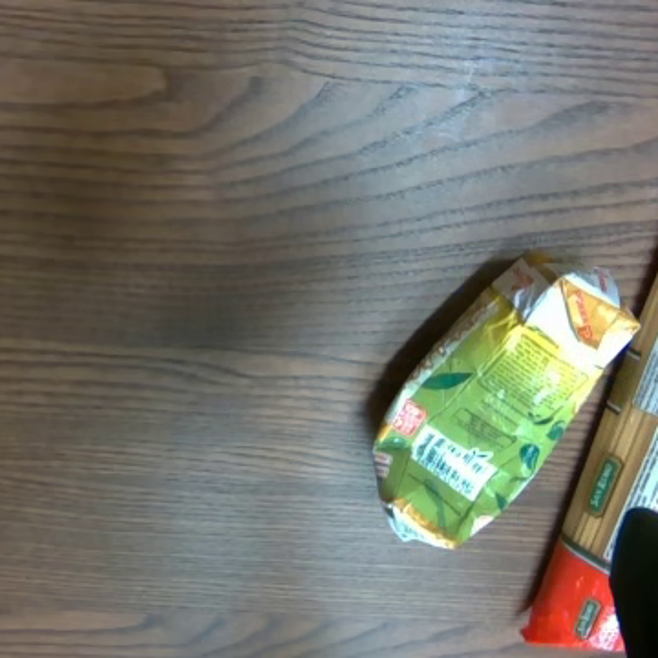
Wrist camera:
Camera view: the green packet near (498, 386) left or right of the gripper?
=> right
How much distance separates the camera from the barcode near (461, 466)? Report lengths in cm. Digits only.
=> 26
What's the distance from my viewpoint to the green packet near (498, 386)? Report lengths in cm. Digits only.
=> 24
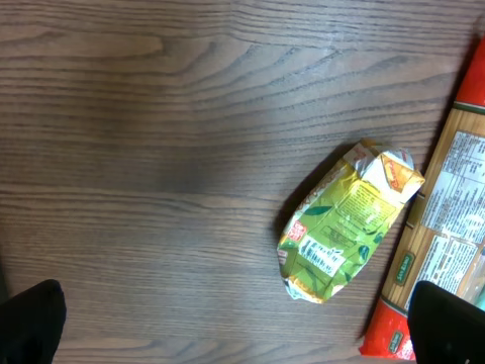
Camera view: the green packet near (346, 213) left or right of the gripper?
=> right
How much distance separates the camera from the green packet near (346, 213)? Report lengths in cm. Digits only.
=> 24
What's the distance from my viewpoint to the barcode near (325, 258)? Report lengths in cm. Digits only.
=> 26
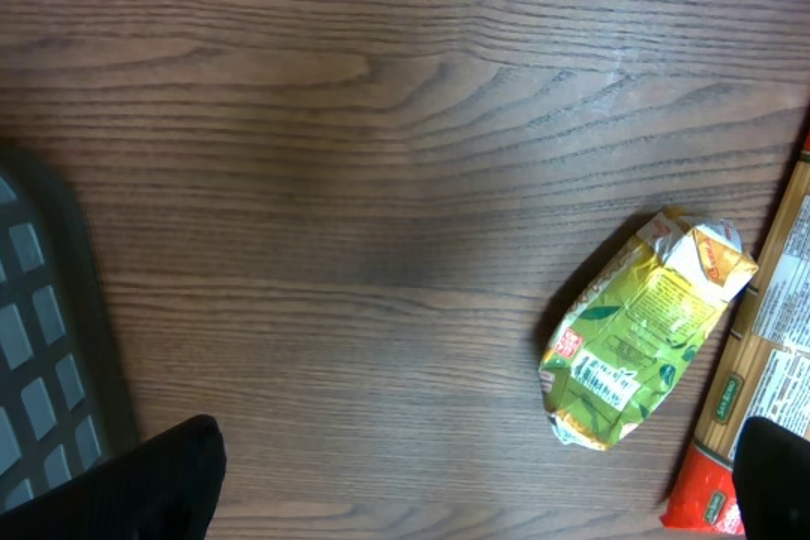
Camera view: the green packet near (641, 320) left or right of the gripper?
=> right
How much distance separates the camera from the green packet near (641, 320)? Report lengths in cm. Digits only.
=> 24
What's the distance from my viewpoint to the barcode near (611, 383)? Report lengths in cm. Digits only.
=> 26
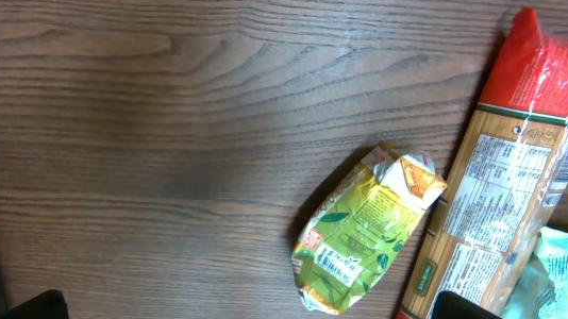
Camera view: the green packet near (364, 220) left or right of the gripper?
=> right
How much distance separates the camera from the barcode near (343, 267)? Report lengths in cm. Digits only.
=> 26
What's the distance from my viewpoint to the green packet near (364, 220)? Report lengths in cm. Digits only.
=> 24
